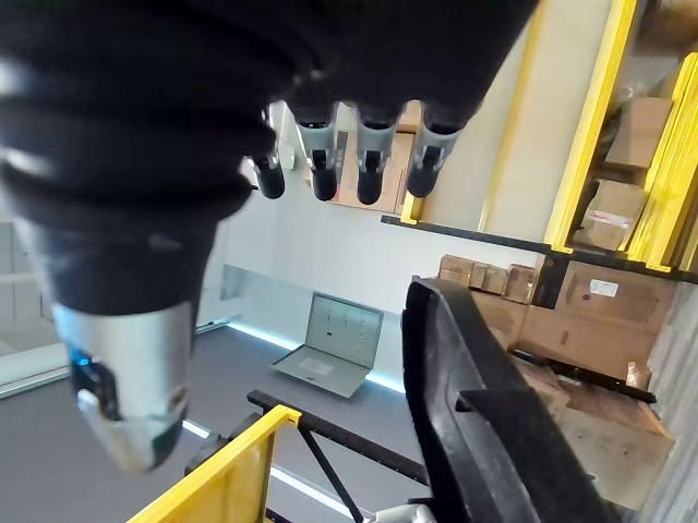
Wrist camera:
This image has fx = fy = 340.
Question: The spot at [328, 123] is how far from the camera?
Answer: 0.168 metres

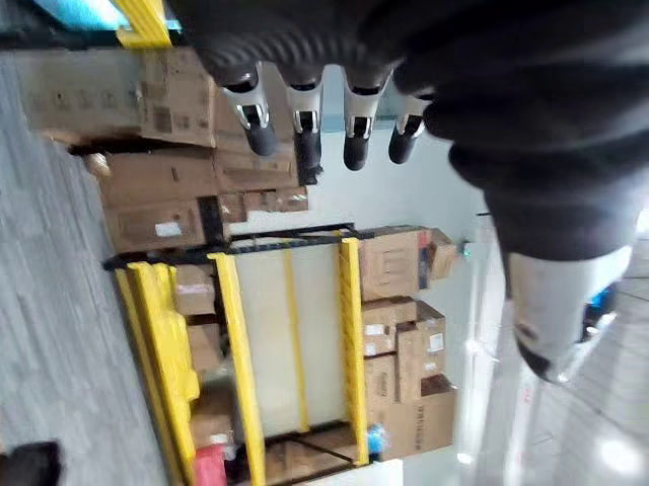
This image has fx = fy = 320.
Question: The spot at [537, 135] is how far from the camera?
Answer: 0.109 metres

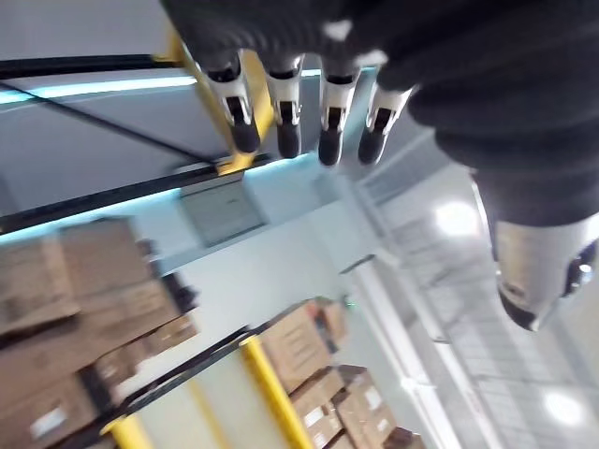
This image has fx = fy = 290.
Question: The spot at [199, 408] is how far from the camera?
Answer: 1.561 metres

